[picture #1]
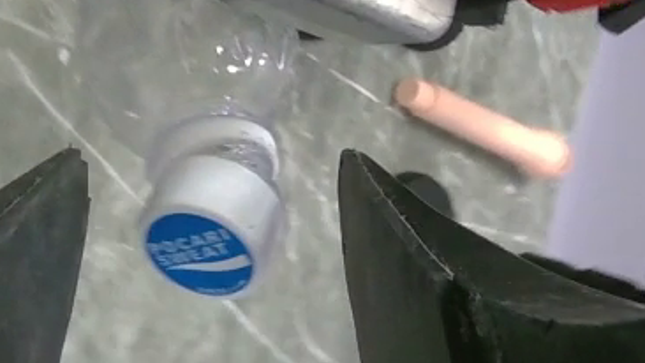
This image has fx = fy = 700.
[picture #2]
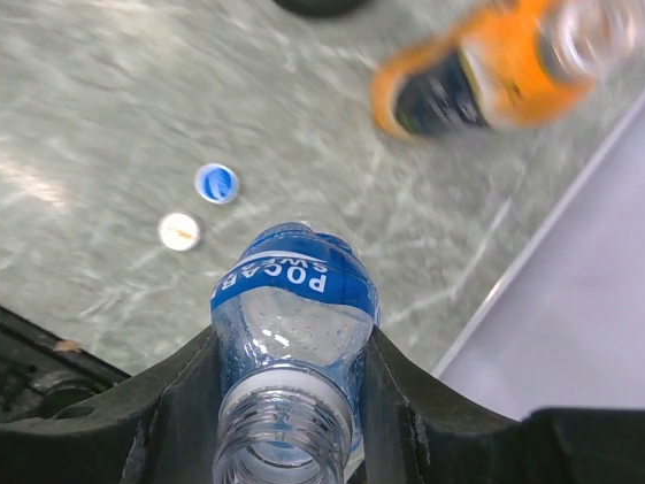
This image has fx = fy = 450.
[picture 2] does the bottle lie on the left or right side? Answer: right
